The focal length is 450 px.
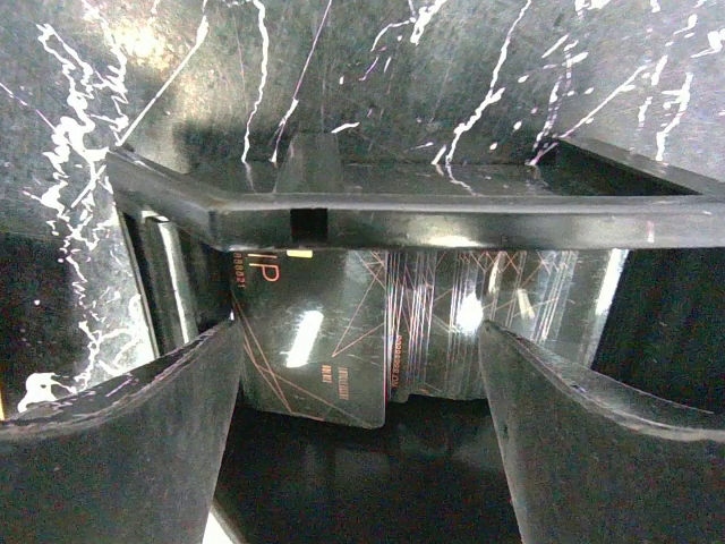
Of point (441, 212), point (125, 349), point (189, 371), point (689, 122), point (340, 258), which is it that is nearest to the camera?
point (441, 212)

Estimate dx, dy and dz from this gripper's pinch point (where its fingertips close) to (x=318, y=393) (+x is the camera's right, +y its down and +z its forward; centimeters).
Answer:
(-1.6, 2.3, 1.3)

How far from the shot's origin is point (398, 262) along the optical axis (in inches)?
5.76

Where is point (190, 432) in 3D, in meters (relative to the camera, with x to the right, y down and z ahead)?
(-0.041, 0.036, 0.102)

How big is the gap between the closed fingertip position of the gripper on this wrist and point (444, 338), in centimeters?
3.4

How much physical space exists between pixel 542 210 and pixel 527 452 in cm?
5.8

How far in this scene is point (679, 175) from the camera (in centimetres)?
10.4

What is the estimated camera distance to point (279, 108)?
145 mm

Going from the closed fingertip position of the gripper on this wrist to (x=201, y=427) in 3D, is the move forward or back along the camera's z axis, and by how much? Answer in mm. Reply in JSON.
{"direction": "back", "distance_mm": 41}

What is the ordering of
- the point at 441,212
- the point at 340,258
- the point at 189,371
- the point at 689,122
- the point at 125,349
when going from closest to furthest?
the point at 441,212 → the point at 189,371 → the point at 340,258 → the point at 689,122 → the point at 125,349

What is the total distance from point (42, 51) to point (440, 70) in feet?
0.40

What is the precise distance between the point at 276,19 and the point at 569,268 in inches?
4.95

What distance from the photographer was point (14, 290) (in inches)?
6.50

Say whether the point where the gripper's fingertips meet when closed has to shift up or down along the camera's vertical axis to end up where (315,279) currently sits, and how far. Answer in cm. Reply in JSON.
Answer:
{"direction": "up", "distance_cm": 1.9}

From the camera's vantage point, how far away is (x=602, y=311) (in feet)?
0.55

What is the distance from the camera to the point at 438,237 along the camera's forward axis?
0.273 ft

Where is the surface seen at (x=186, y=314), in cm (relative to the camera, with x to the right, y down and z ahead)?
(-5.4, 1.1, 13.3)

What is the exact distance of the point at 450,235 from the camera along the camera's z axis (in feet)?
0.27

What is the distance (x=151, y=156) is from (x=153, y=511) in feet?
0.36

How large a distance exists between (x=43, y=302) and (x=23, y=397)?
5.1 centimetres

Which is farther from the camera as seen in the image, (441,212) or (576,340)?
(576,340)

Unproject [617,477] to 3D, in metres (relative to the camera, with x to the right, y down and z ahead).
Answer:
(0.038, 0.030, 0.066)

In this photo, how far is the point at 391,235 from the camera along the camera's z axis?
82 mm

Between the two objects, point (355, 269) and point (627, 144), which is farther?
point (627, 144)

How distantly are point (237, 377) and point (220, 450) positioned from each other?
0.077 ft

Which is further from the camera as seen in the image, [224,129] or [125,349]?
[125,349]

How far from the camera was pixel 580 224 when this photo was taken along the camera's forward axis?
0.277ft
